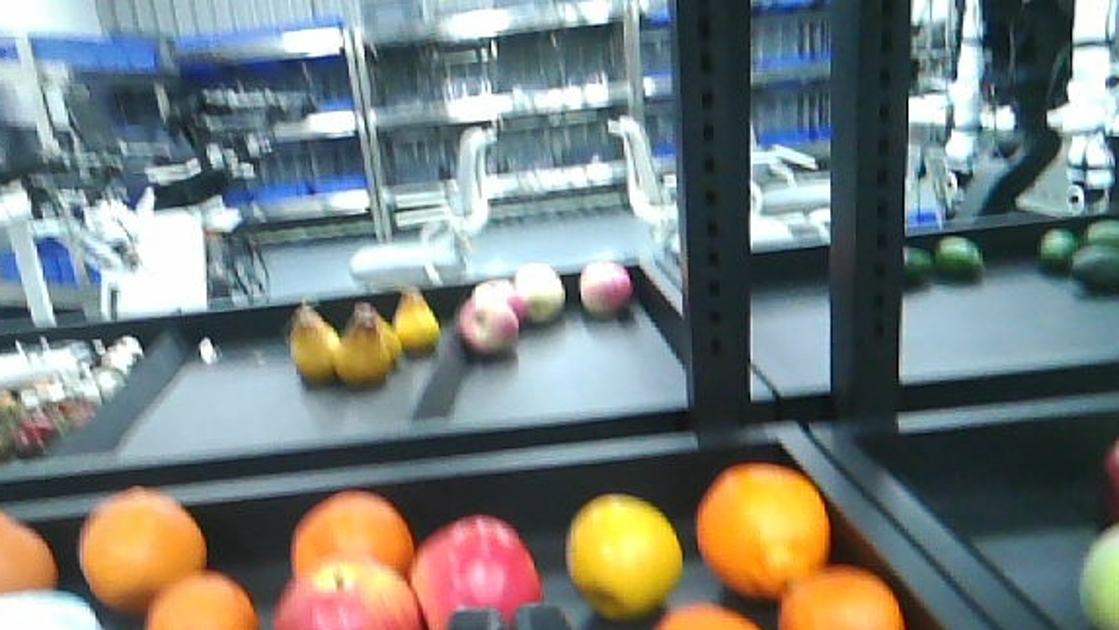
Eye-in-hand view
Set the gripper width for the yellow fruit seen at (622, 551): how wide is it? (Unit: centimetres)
8.0
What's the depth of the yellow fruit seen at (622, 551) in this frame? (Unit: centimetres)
67.7
